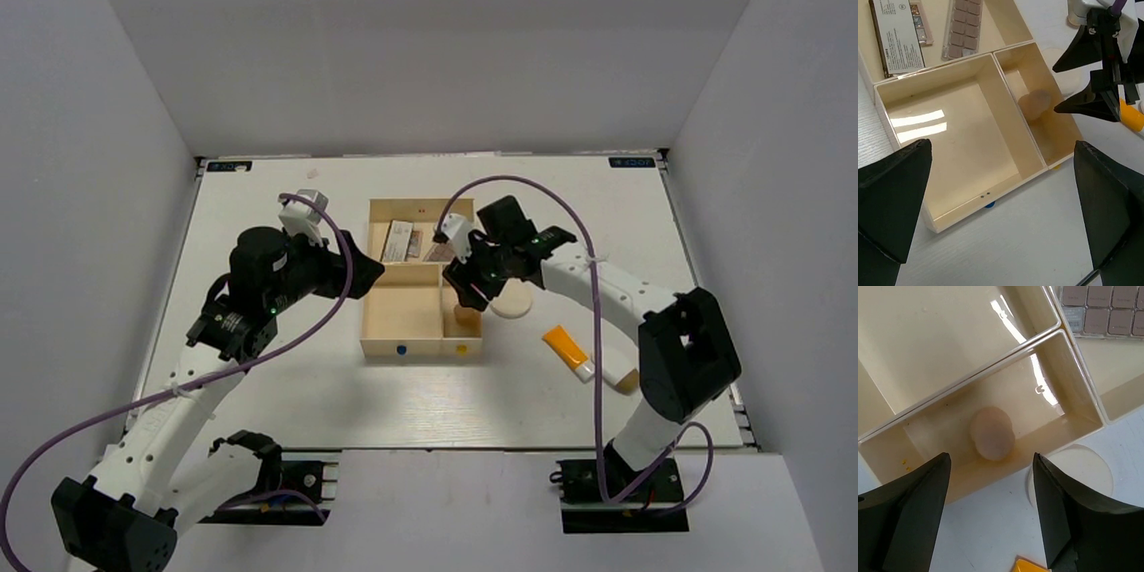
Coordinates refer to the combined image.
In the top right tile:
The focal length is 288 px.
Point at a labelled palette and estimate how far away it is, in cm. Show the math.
Position in the image: (895, 31)
Endpoints: (876, 34), (915, 26)
Size in the image = sqrt((915 - 876)^2 + (34 - 26)^2) = 40 px
Real size ≈ 5.0 cm
Depth = focal length * real size / size in the image = 288 * 5.0 / 40 = 36.0 cm
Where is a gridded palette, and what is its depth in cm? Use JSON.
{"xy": [963, 20], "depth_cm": 43.7}
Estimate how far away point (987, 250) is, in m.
0.369
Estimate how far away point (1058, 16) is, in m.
0.546
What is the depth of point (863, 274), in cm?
8.4
